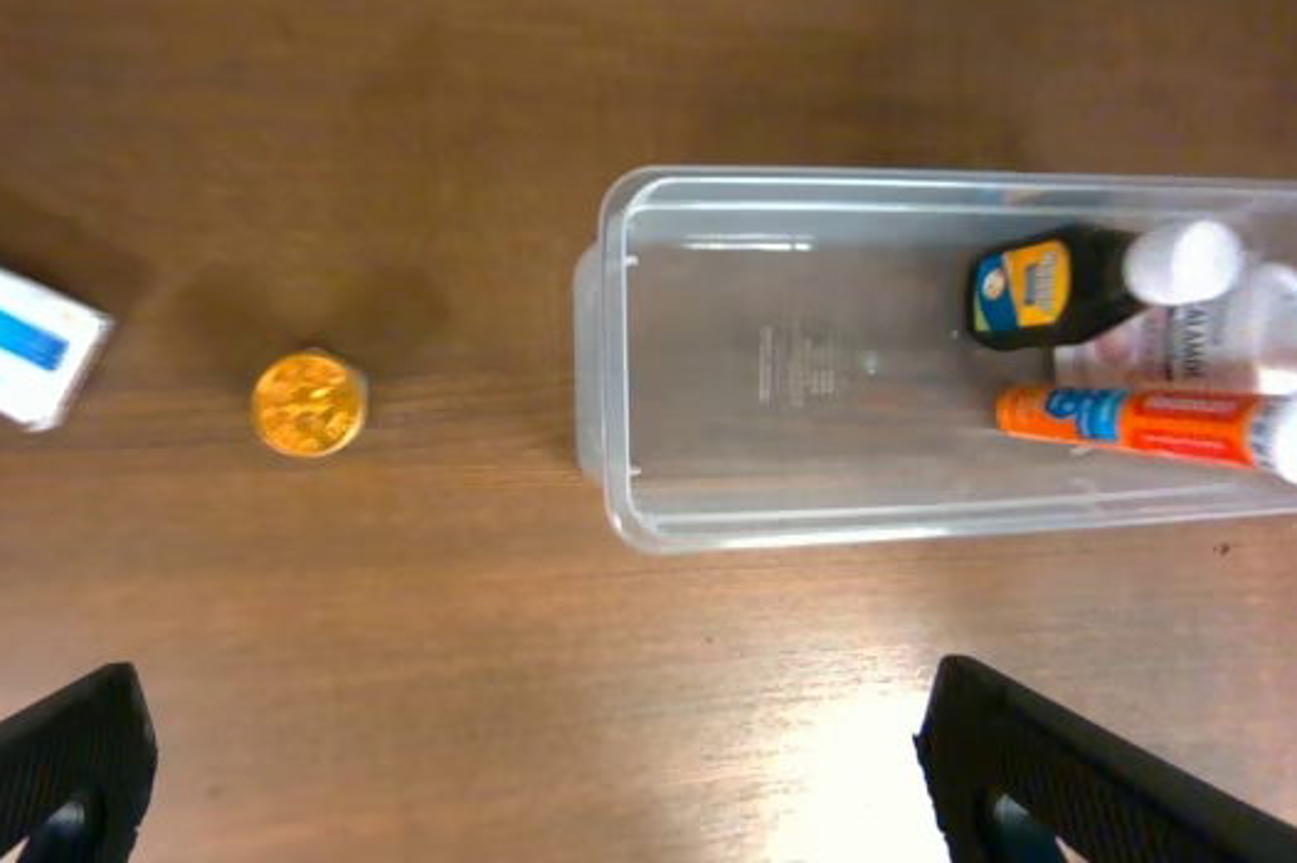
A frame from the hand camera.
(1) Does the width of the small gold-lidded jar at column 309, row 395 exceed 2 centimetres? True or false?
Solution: true
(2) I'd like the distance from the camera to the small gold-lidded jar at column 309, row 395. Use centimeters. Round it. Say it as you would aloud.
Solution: thirty centimetres
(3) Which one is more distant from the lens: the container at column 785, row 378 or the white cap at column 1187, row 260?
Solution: the container
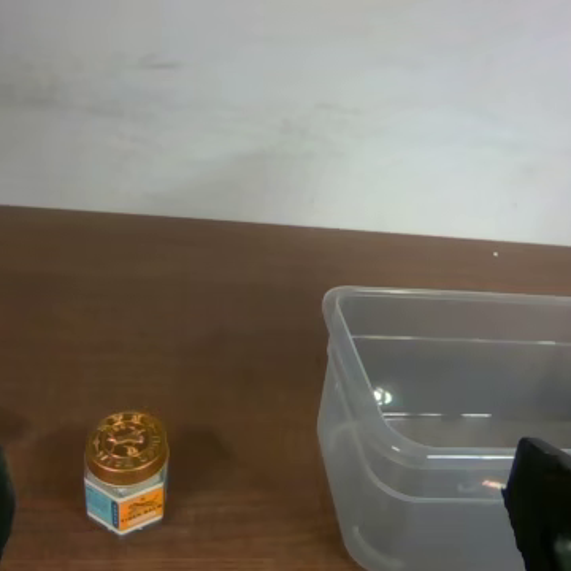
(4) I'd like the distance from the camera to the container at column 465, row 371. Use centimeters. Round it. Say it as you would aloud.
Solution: thirty-five centimetres
